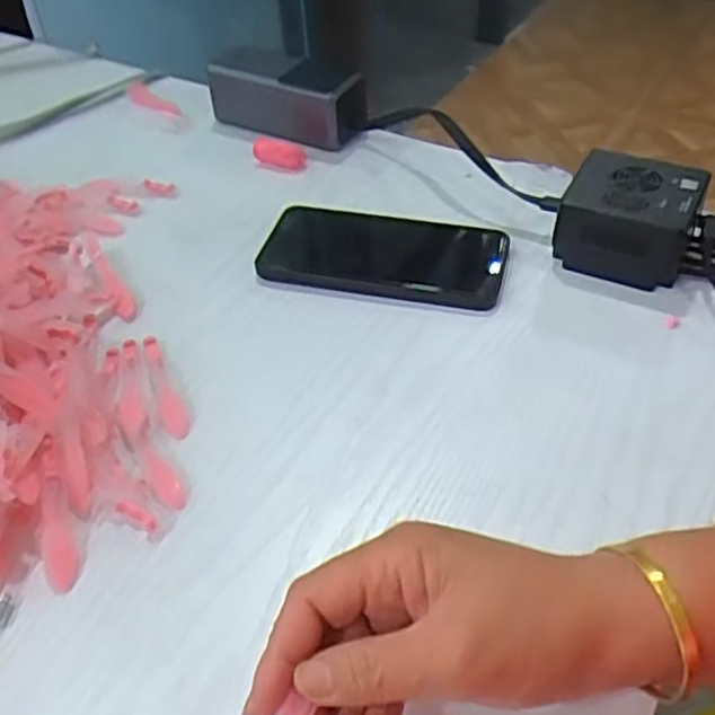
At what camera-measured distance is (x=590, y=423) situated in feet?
1.283

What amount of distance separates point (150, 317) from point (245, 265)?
0.072 m

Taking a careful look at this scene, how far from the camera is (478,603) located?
23.2 centimetres

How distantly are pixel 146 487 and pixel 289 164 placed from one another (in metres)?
0.318

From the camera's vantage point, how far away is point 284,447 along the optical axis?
397 mm

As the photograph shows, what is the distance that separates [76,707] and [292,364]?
8.29 inches

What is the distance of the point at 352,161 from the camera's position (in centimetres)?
60.8

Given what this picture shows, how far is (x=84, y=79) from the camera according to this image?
0.721 metres

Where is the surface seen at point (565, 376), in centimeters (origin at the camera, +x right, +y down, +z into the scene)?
(11.5, 1.0, 41.5)

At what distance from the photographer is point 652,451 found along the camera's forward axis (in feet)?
1.234

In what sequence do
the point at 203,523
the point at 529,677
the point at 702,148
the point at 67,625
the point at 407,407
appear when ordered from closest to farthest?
1. the point at 529,677
2. the point at 67,625
3. the point at 203,523
4. the point at 407,407
5. the point at 702,148

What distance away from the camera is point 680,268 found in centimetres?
46.6

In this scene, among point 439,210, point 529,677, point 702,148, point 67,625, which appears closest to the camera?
point 529,677

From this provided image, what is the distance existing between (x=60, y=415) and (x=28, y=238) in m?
0.187

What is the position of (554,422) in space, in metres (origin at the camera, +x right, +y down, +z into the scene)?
(0.104, 0.034, 0.395)

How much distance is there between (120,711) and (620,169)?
411 millimetres

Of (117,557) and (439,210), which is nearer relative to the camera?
(117,557)

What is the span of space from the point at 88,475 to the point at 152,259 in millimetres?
198

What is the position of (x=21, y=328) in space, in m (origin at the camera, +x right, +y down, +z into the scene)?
(-0.188, -0.016, 0.419)

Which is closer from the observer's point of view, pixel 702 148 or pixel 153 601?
pixel 153 601

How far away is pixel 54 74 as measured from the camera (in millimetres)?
738

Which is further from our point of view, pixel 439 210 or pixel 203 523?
pixel 439 210

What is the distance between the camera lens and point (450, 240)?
502 millimetres
